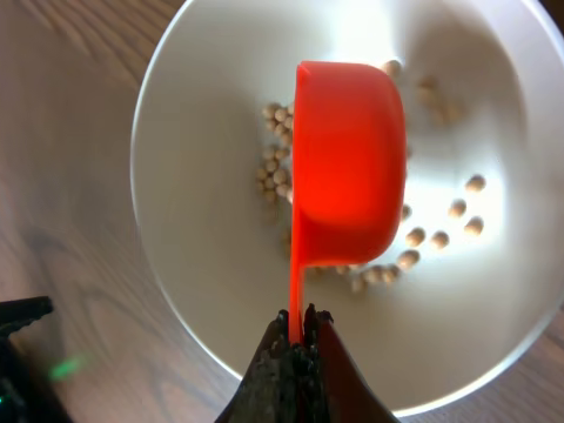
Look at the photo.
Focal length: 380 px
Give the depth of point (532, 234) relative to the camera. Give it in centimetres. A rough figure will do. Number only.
12

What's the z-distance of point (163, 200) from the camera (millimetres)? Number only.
181

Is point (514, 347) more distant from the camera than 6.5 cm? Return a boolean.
true

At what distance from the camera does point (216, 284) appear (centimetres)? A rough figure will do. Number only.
19

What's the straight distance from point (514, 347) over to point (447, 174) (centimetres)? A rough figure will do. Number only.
8

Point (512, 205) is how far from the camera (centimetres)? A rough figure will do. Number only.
14

